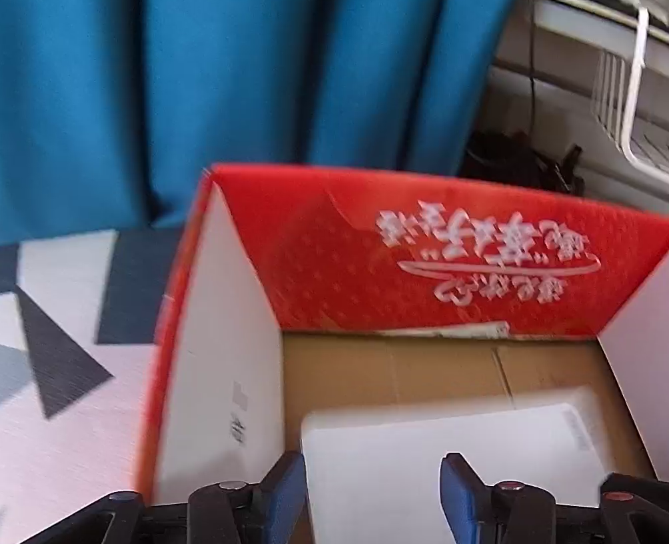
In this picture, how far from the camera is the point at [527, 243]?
Approximately 284 mm.
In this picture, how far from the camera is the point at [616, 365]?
Approximately 314 mm.
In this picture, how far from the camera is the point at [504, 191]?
Approximately 264 mm.
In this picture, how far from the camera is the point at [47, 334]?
Approximately 315 mm.
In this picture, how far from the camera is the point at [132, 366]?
Approximately 303 mm.
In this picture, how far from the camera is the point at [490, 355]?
Approximately 327 mm.
